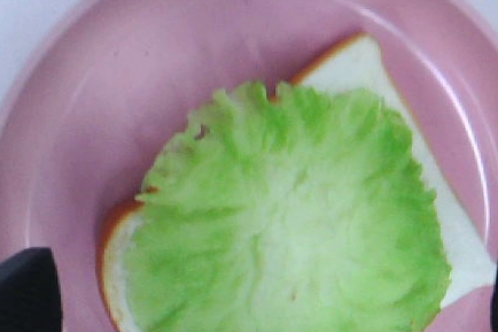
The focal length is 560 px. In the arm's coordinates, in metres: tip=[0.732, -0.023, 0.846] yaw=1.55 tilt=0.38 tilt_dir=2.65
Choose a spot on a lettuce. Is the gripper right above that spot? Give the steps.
Lettuce: pixel (287, 269)
Where the gripper would land: (231, 221)
Offset right in the image ≈ 0.020 m
Offset up in the image ≈ -0.018 m
Image right, in the arm's axes = (cos(yaw), sin(yaw)) = (cos(1.55), sin(1.55)) = (0.021, 1.000)
Image up, in the arm's axes = (-sin(yaw), cos(yaw)) = (-1.000, 0.021)
Move = offset right × image right + offset up × image up = 0.020 × (0.021, 1.000) + (-0.018) × (-1.000, 0.021) = (0.018, 0.020) m
New position = tip + move = (0.732, -0.023) + (0.018, 0.020) = (0.750, -0.003) m
Length of the move = √(0.018² + 0.020²) = 0.027 m
Lined up (within 0.02 m)? 0.027 ≥ 0.02, so no
